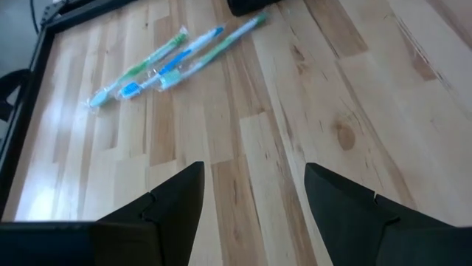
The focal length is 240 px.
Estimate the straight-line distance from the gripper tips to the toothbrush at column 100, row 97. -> 34.7 cm.
